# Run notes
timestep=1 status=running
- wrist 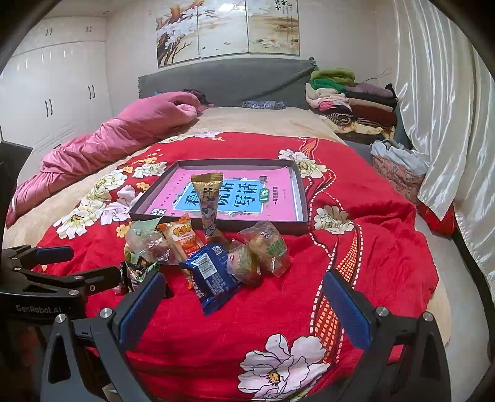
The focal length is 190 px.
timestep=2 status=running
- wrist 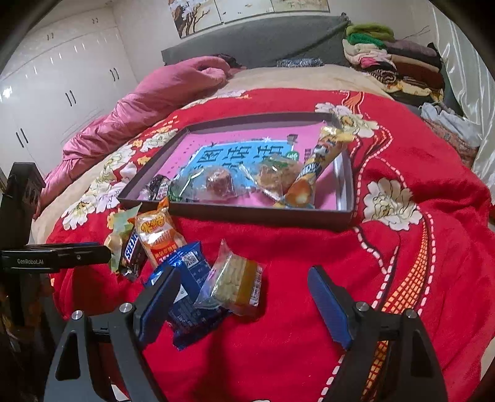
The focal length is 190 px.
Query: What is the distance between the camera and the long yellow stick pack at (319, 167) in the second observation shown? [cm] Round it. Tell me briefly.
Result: Around 17 cm.
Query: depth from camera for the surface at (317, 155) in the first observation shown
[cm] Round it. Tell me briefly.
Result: About 55 cm.
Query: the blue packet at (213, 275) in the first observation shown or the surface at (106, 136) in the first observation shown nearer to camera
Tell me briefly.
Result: The blue packet at (213, 275) in the first observation shown is nearer.
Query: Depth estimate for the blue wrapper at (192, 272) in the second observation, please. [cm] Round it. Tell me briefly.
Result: That's 14 cm.
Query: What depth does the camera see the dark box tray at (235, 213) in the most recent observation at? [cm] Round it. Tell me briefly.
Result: 17 cm or so.
